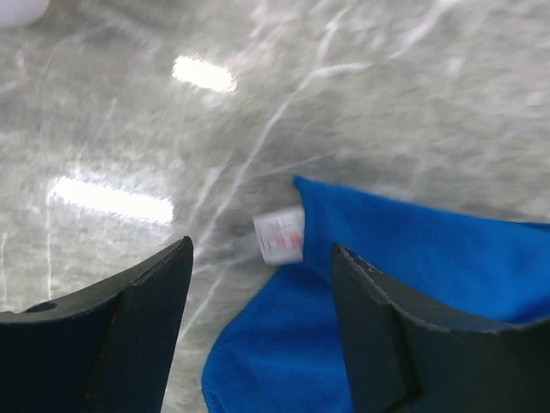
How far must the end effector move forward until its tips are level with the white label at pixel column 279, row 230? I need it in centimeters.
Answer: Estimated 3.1cm.
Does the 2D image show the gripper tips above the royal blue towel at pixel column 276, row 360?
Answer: Yes.
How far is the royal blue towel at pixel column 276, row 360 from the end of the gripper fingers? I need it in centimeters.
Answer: 9.9cm from the fingertips.
